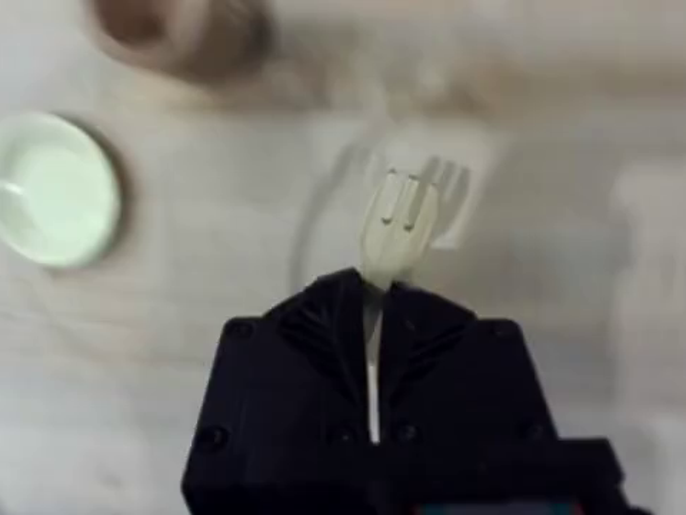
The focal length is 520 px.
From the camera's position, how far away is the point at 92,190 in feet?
0.963

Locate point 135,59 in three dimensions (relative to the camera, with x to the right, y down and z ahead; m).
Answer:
(-0.085, -0.082, 0.218)

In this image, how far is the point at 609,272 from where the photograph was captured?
0.828 feet

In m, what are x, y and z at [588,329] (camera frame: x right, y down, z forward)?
(0.124, 0.037, 0.259)

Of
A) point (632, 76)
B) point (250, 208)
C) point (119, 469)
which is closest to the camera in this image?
point (632, 76)

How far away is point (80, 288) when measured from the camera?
1.019ft

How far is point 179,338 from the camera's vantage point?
0.304 meters

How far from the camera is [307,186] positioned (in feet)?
0.900

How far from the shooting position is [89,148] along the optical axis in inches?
11.21

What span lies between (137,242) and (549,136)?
0.741 feet

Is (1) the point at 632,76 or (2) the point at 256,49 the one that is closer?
(1) the point at 632,76

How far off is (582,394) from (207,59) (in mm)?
244

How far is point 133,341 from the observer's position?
0.309 metres

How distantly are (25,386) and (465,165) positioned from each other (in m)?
0.291

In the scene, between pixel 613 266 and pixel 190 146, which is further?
pixel 190 146

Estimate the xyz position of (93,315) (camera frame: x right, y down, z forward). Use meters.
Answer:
(-0.144, 0.034, 0.312)

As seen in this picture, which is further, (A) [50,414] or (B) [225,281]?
(A) [50,414]

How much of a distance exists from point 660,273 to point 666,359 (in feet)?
0.145

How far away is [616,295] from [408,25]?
168 millimetres

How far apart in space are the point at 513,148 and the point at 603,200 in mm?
50

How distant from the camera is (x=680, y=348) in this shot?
9.92 inches

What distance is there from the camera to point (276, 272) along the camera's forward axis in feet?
0.938

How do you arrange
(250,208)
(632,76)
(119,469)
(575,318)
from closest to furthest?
(632,76), (575,318), (250,208), (119,469)
